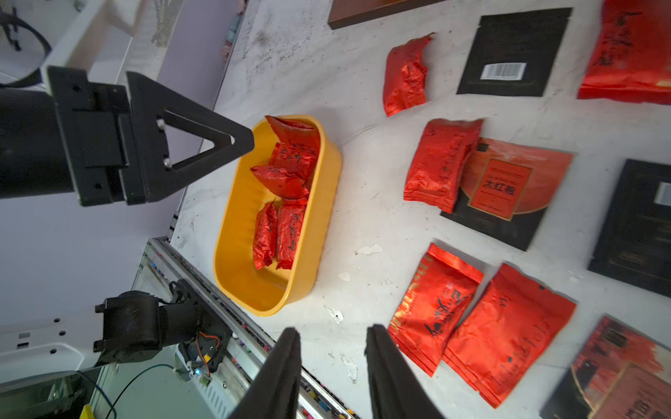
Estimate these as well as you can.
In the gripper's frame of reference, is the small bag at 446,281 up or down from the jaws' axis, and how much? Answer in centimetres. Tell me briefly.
Move 7.7 cm down.

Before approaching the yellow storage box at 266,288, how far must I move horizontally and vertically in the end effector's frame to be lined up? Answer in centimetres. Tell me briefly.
You'd move 9.9 cm left and 17.6 cm down.

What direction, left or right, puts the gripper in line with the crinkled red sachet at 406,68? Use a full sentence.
Relative to my fingers, the crinkled red sachet at 406,68 is on my right.

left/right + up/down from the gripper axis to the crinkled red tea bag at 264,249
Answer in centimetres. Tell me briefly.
It's 10.0 cm left and 12.0 cm down.

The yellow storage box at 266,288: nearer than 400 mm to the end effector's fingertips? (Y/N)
Y

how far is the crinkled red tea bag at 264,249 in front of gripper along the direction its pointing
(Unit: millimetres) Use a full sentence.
The approach depth from the fingertips to the crinkled red tea bag at 264,249 is about 217 mm.

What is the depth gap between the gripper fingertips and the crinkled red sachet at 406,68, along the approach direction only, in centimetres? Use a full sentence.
To be level with the crinkled red sachet at 406,68, the gripper must still advance 25.3 cm.

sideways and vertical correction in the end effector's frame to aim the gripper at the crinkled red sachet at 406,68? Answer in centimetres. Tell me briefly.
It's 8.6 cm right and 9.8 cm up.

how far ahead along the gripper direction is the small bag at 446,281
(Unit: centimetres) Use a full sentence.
The axial distance from the jaws to the small bag at 446,281 is 11.2 cm.

